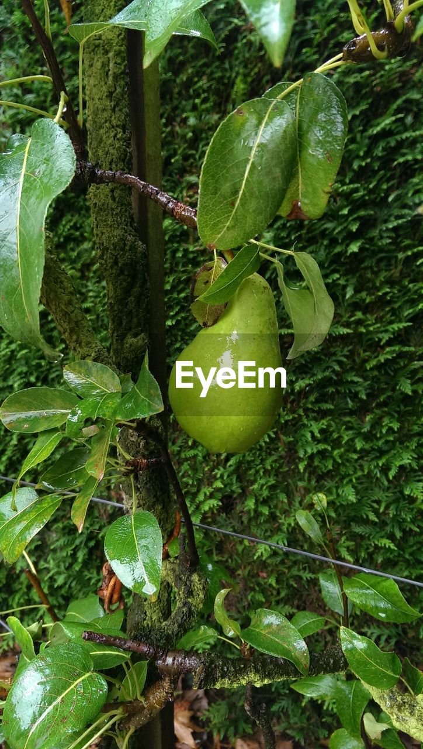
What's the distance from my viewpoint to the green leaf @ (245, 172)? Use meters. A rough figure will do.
Roughly 0.28 meters from the viewpoint.
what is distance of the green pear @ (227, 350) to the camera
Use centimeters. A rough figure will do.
Roughly 37 centimeters.
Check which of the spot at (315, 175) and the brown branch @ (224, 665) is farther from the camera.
I think the brown branch @ (224, 665).
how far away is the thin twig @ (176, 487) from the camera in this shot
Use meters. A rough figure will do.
Approximately 0.38 meters.
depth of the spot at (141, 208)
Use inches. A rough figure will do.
I'd say 17 inches.
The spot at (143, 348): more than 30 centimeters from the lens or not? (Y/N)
Y
